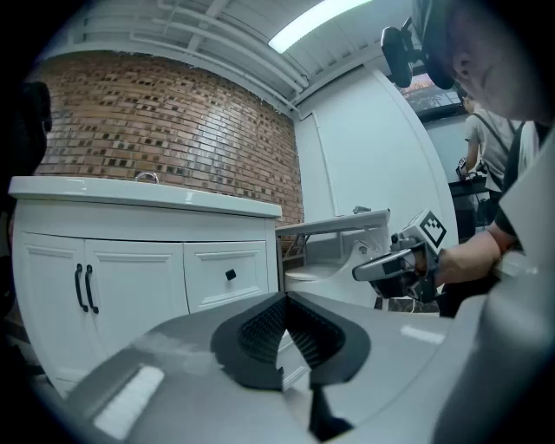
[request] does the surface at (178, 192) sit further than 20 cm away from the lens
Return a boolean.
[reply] true
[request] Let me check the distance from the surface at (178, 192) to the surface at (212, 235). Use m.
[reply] It comes to 0.163 m.
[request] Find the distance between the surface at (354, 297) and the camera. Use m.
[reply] 0.588 m or so.
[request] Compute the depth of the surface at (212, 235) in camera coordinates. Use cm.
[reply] That's 38.3 cm.
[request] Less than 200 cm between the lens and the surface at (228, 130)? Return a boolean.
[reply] true
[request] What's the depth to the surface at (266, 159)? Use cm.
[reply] Approximately 121.8 cm.
